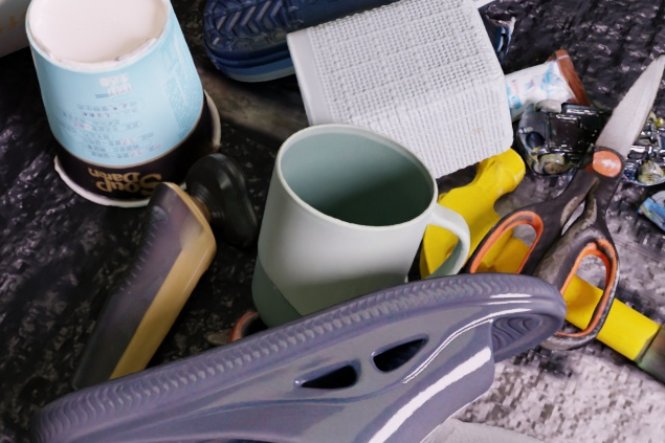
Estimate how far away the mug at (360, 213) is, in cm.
52.4
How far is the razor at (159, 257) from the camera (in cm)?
55.1
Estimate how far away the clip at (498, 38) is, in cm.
65.1
